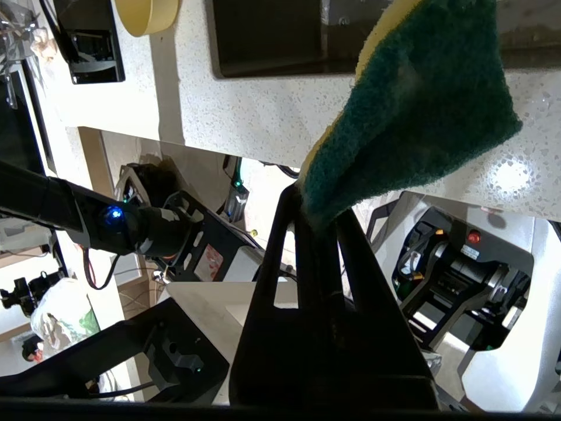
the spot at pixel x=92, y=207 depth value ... 52.5 cm
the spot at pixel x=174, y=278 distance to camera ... 68.2 cm
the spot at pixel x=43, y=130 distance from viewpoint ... 120.7 cm
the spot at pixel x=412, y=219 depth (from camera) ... 105.6 cm
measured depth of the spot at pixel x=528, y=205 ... 27.2 cm
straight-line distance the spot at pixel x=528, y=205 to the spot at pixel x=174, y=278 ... 56.8 cm
